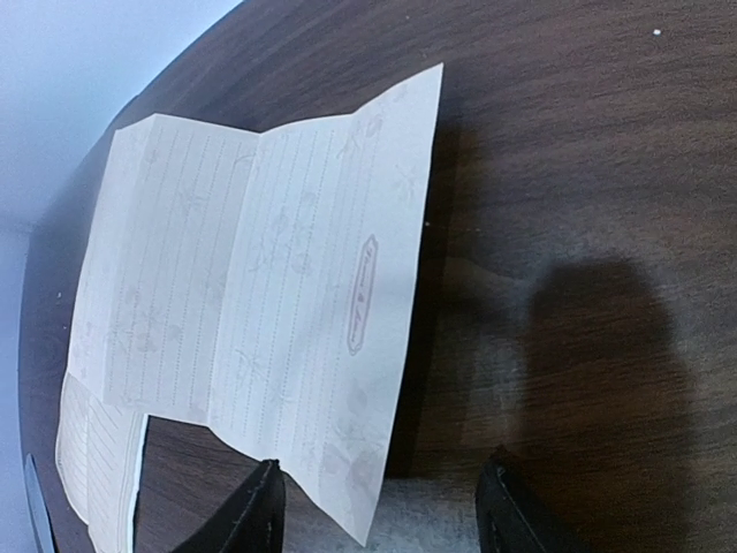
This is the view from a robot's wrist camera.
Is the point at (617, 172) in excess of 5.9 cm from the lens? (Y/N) Y
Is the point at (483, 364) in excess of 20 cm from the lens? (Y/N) N
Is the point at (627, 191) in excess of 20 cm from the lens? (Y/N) N
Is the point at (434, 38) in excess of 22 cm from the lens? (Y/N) N
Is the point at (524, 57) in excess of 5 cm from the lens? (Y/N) Y
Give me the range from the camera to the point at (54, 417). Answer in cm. 31 cm
